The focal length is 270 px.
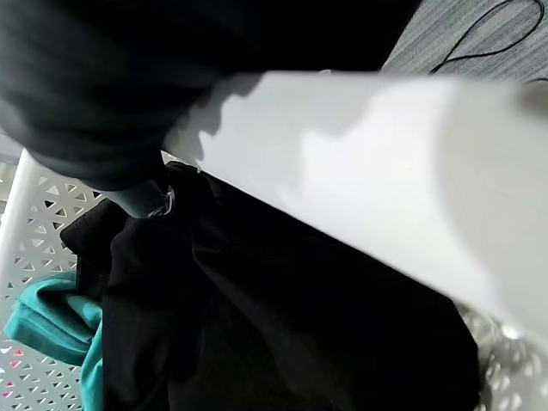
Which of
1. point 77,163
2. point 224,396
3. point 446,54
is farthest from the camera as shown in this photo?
point 446,54

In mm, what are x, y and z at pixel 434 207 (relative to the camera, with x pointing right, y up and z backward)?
(28, 0, -48)

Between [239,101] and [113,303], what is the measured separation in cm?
11.2

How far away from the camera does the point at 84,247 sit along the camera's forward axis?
0.154 meters

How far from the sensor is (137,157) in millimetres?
87

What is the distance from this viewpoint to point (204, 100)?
0.080 metres

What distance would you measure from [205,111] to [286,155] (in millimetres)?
32

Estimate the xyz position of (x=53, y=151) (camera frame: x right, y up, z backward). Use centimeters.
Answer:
(-6.0, 1.5, -7.3)

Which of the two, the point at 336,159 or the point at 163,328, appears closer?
the point at 336,159

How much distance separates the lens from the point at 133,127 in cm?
7.3

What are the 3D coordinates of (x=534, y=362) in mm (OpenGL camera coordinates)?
(71, -43, -74)

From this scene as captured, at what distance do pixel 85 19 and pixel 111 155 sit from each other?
40 mm

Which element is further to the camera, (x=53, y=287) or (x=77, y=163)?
(x=53, y=287)

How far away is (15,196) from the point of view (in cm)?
14.7

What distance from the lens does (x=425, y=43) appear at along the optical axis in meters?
0.804

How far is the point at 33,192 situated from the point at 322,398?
183mm

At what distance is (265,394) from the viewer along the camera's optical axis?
0.341ft

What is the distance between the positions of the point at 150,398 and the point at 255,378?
0.059 metres

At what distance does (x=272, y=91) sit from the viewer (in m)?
0.066

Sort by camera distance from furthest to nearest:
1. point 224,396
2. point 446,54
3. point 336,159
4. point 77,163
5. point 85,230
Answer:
point 446,54
point 85,230
point 224,396
point 77,163
point 336,159

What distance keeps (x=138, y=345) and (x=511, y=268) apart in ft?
0.440

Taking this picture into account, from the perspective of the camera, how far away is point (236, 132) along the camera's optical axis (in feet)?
0.251

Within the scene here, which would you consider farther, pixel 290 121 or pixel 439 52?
pixel 439 52
